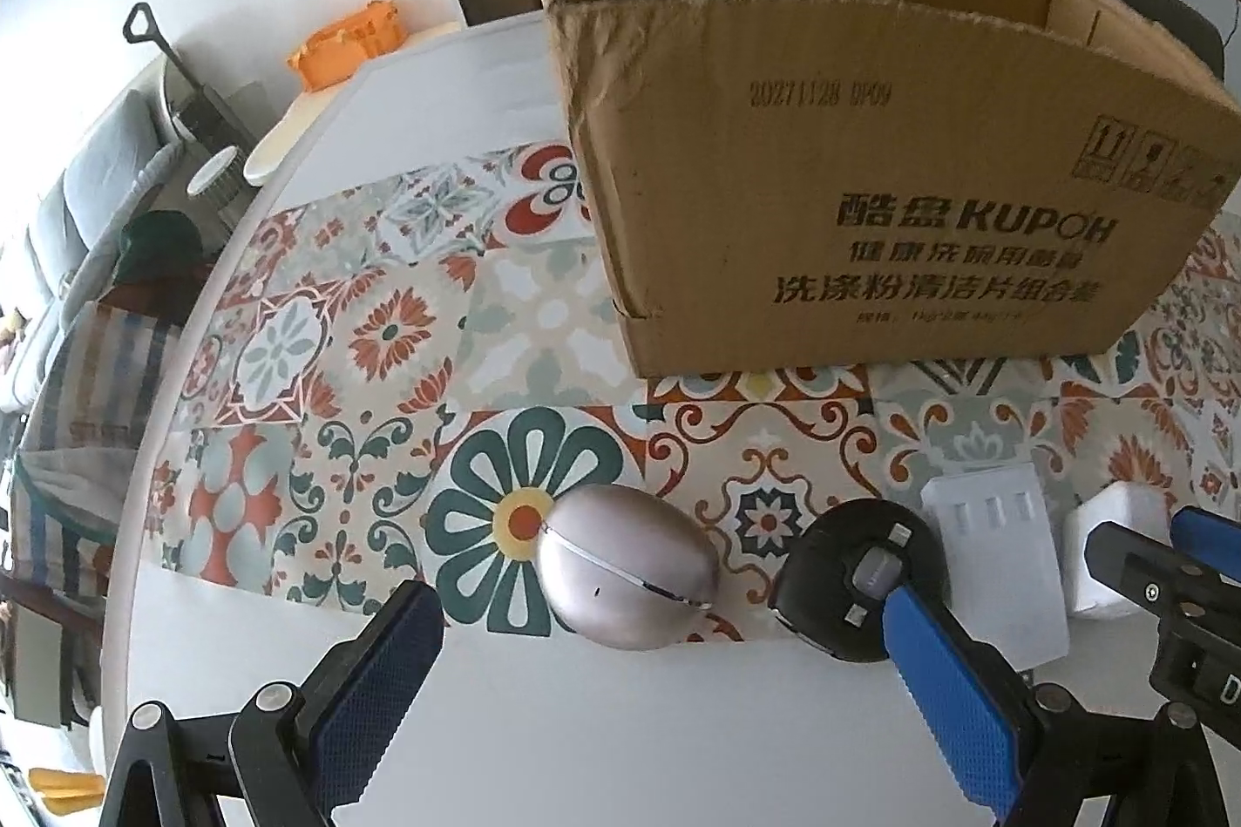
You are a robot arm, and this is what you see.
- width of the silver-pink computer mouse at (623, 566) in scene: 5.9 cm
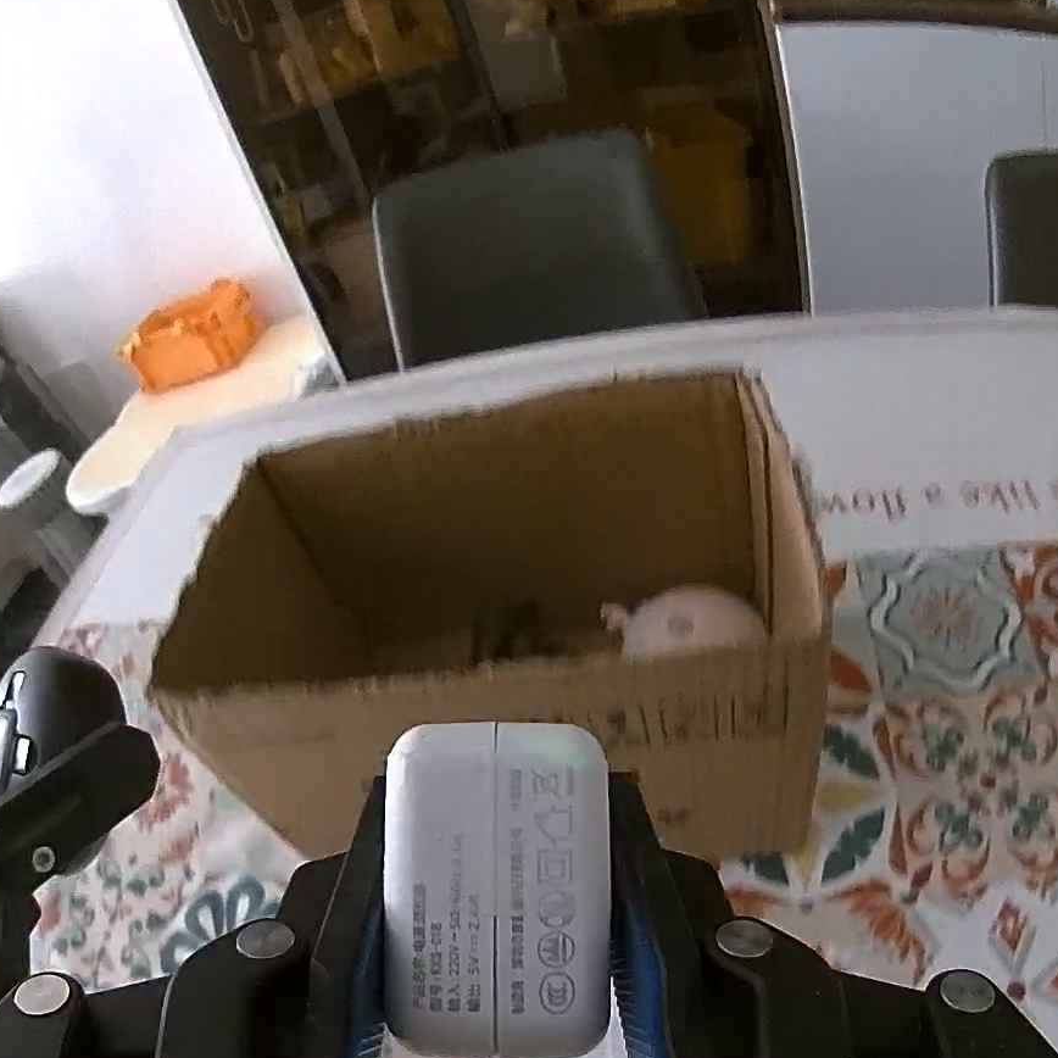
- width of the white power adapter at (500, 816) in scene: 2.6 cm
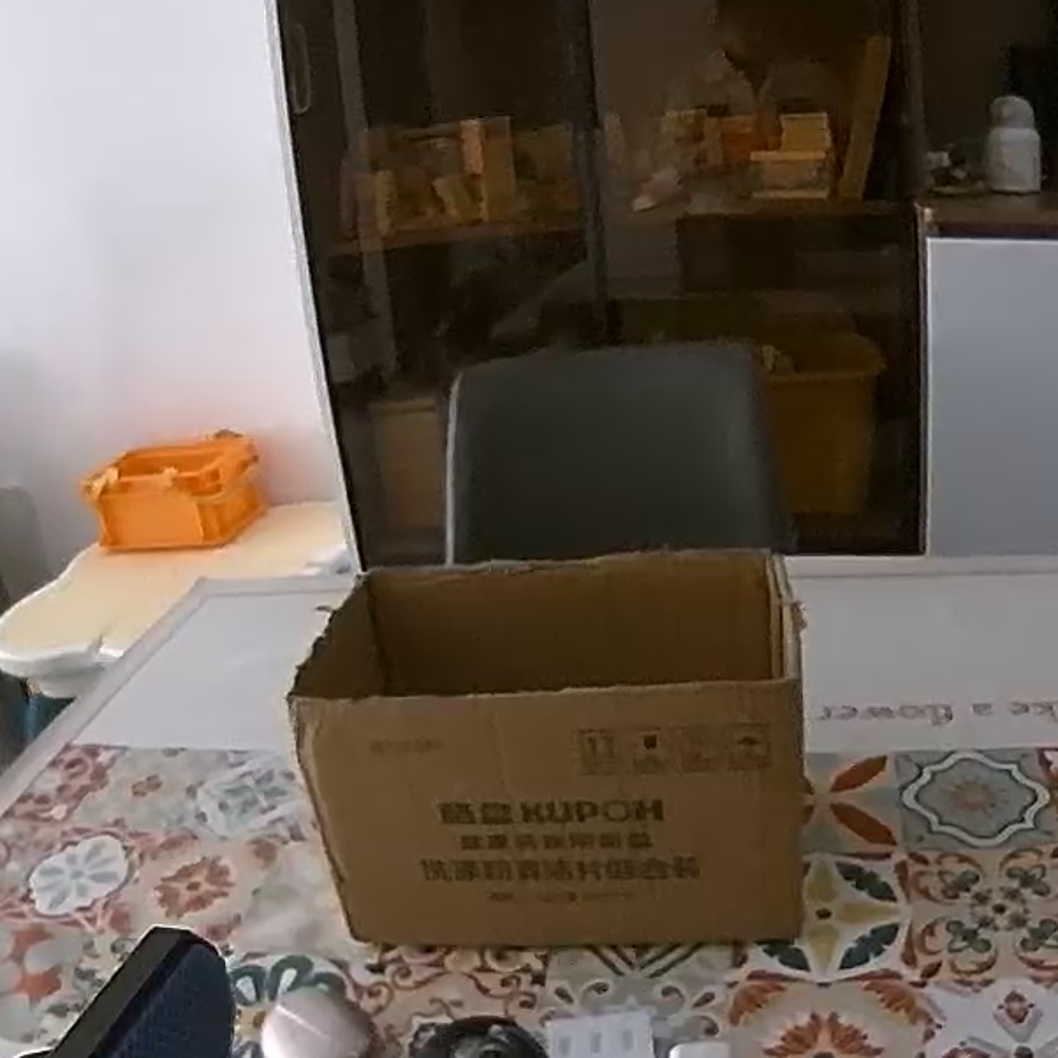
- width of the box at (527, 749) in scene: 22.7 cm
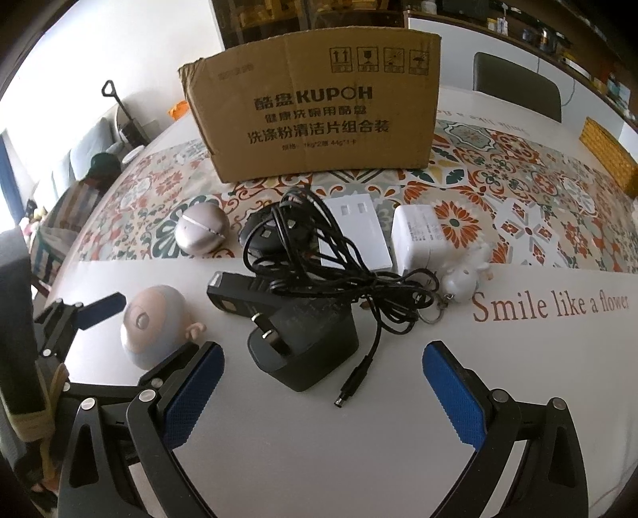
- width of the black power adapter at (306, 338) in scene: 5.2 cm
